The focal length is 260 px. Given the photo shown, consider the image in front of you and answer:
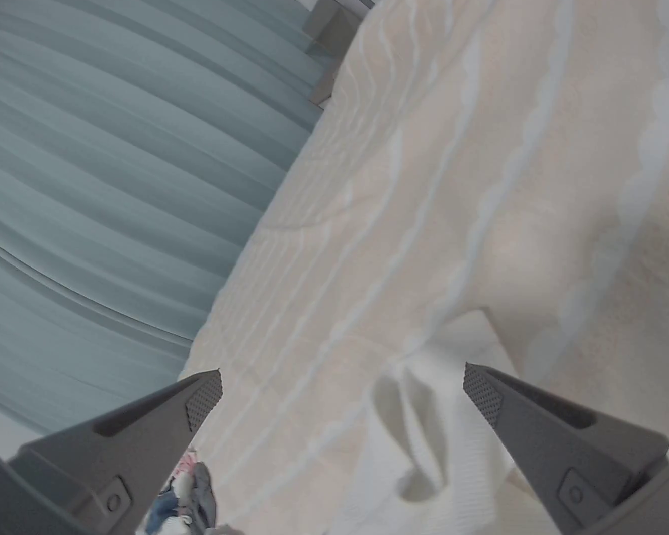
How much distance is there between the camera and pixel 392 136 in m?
0.267

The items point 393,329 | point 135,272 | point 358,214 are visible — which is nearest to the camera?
point 393,329

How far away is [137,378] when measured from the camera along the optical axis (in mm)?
1251

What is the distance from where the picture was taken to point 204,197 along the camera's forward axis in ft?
3.465

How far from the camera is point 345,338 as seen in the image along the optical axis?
0.829 feet

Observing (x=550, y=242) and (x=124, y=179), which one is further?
(x=124, y=179)

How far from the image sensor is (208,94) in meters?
0.891

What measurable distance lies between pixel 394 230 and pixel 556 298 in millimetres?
160

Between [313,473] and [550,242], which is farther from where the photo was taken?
[313,473]

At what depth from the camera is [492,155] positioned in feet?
0.499

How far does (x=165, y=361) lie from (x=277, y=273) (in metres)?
1.247

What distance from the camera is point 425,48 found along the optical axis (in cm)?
23.6

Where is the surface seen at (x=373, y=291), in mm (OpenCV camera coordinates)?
(37, 22, 241)

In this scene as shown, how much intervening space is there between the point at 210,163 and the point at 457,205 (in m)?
1.120

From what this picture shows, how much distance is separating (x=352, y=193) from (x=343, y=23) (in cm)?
94.1

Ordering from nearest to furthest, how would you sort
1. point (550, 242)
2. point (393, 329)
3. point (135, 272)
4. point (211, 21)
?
1. point (550, 242)
2. point (393, 329)
3. point (211, 21)
4. point (135, 272)

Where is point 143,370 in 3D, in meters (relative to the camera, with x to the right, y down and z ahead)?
(-1.091, 0.610, 1.245)

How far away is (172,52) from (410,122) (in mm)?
1177

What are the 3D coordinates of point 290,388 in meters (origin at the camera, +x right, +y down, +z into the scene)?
(-0.054, 0.149, 0.303)

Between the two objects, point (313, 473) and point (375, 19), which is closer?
point (313, 473)

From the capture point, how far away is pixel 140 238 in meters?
1.013

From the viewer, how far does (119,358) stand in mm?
1166

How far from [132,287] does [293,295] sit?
44.88 inches
